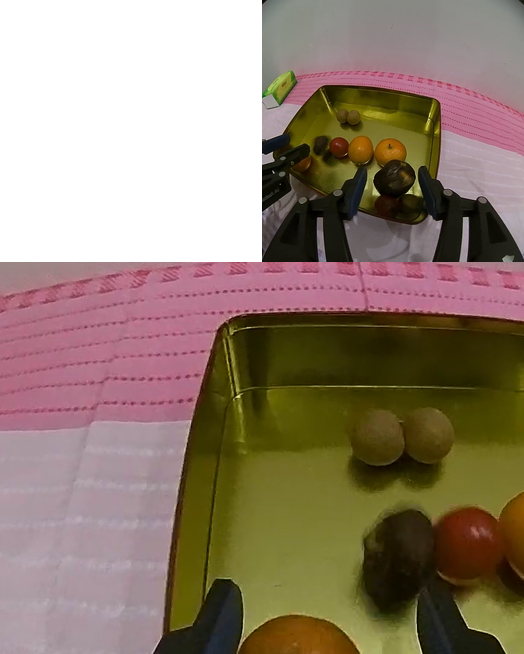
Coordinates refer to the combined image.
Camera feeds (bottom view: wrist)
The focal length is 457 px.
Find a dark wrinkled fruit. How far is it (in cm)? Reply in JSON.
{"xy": [398, 557], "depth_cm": 15.3}
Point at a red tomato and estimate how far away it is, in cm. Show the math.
Position in the image: (467, 545)
Edges: (461, 508), (472, 583)
Size in pixels = sqrt((472 - 461)**2 + (583 - 508)**2) = 76 px
Physical size ~ 2.8 cm
Distance = focal length * physical size / size in pixels = 457 * 2.8 / 76 = 16.8 cm
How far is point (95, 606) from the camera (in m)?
0.163
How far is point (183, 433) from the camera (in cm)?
21.6
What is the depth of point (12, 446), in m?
0.209
